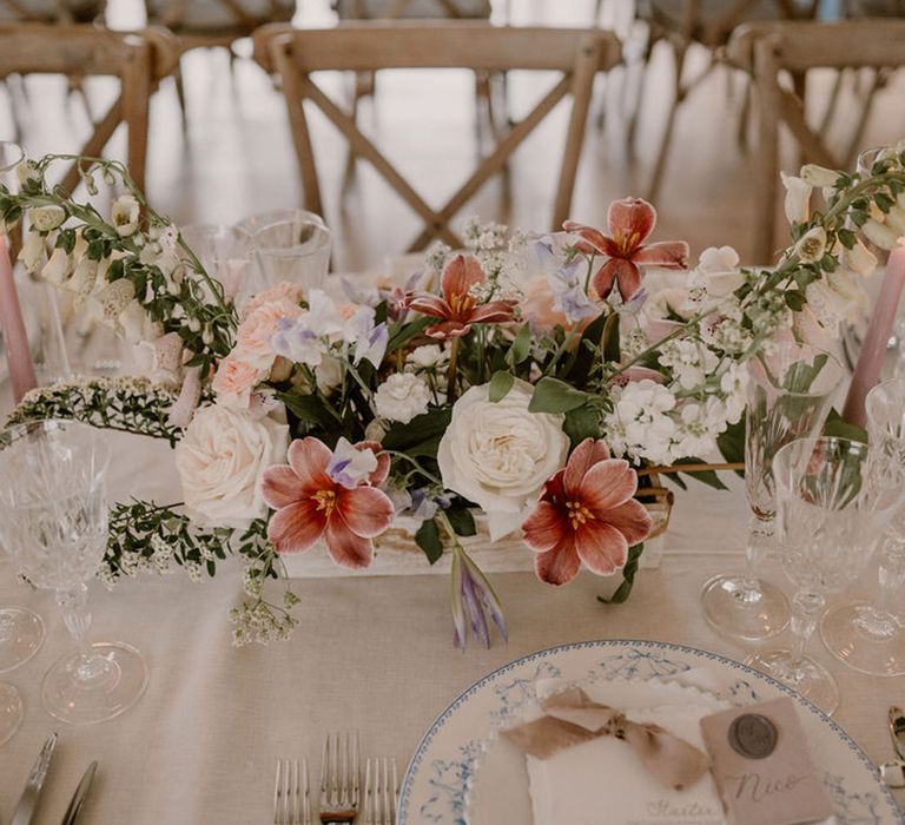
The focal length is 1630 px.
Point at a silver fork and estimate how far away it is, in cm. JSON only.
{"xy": [339, 778], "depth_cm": 95.4}
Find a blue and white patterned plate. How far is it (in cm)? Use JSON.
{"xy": [620, 661], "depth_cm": 99.7}
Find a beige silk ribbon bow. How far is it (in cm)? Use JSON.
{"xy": [608, 723], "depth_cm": 93.3}
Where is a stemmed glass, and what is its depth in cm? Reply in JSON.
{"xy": [770, 428], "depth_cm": 102.6}
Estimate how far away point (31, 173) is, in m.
0.974
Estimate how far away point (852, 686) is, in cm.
101.6
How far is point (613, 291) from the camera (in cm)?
99.3
